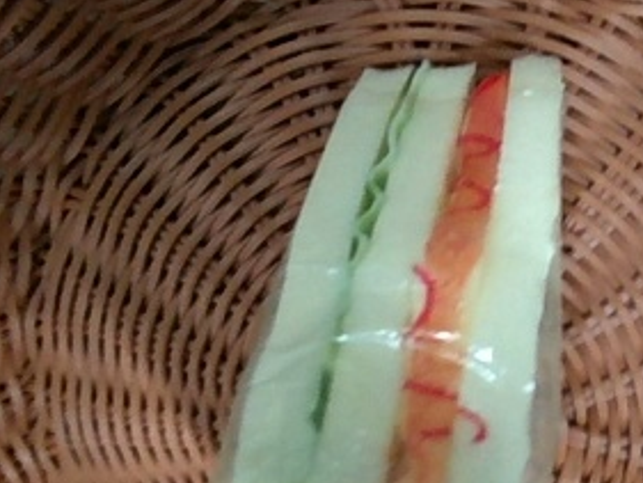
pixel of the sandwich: (x=394, y=417)
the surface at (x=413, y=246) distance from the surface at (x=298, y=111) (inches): 3
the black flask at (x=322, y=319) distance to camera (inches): no black flask in view
